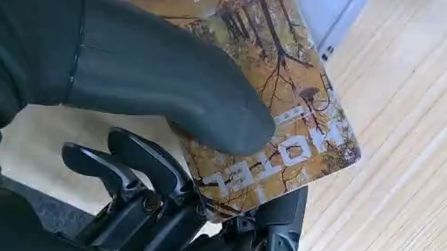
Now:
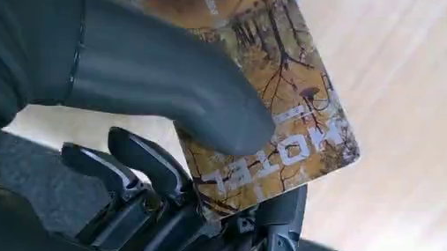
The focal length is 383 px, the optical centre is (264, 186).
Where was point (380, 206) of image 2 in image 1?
out of view
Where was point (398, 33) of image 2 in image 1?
[445, 97]
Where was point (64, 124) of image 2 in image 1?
[63, 169]
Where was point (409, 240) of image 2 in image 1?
out of view
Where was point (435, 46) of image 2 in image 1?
out of view
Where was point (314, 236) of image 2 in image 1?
out of view
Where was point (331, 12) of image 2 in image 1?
[369, 70]
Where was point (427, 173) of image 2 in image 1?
out of view
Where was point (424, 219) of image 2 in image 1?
out of view
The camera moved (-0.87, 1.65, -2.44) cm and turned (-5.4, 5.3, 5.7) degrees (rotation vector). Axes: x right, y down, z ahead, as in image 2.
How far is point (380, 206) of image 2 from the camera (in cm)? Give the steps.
Same point in image 1: out of view, so can't triangulate
Estimated depth ≈ 27.7 cm
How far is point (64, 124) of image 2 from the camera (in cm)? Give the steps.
Same point in image 1: (63, 169)
Lens distortion: small
With the camera's turn undone = (63, 169) rotated by (5.4, -5.3, -5.7) degrees = (11, 154)
Shift in x = 11 - 64 = -53 px
Pixels from centre = 11 - 264 = -253 px
Depth = (focal length · move right - pixels from centre · move ahead) / shift = (383 · (-0.87) - (-253) · (-2.44)) / (-53) = (-333.21 - 617.32) / (-53) = -950.53 / (-53) = 17.9 cm
